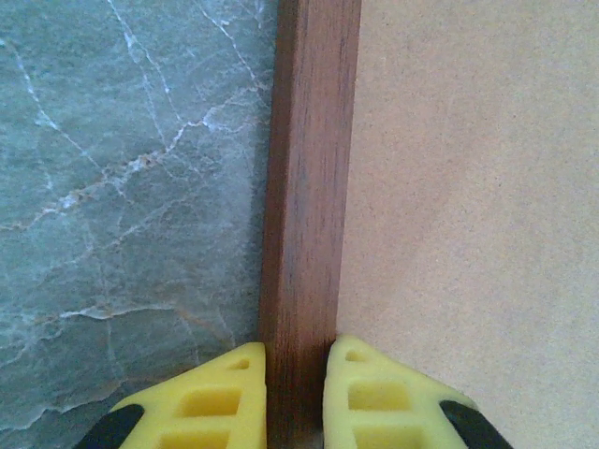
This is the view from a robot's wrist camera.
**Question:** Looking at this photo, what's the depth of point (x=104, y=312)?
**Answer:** 3.3 in

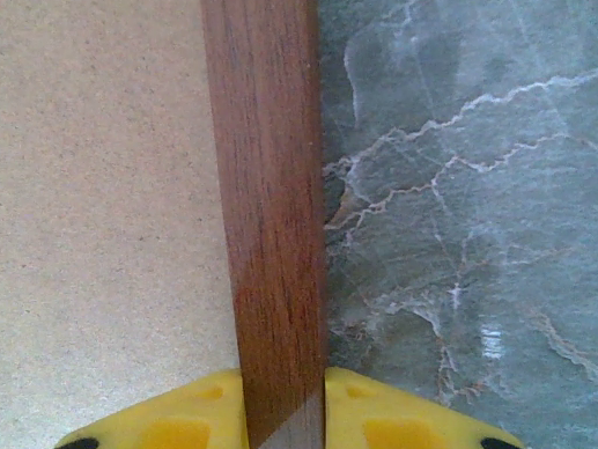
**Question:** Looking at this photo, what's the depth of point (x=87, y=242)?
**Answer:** 3.8 in

